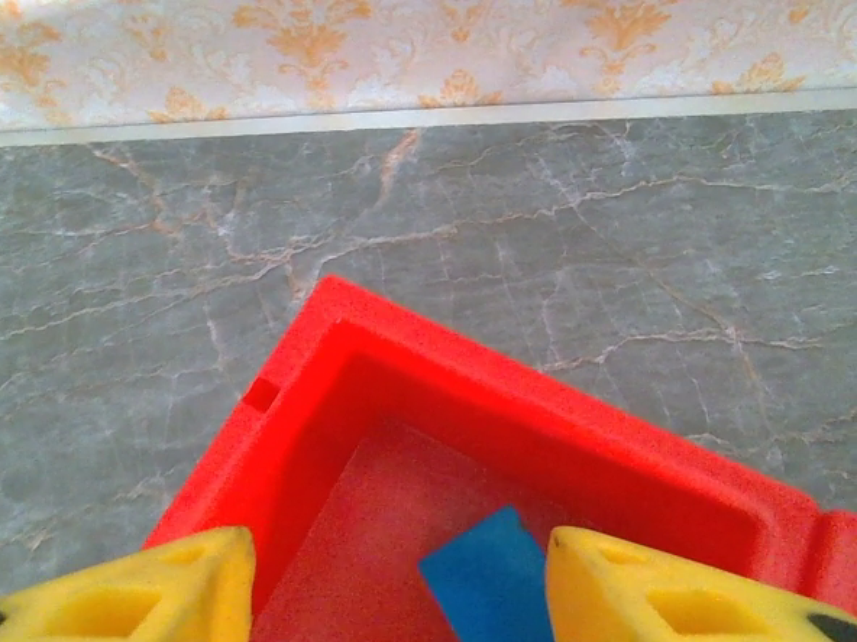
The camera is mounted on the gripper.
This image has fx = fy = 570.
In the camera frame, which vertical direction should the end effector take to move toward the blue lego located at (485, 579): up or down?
down
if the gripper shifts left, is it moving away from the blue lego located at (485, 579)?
yes
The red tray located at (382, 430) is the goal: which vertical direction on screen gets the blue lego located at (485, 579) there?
up
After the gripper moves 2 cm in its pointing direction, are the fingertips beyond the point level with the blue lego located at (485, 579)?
no
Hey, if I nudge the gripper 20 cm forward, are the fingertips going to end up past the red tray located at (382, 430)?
yes
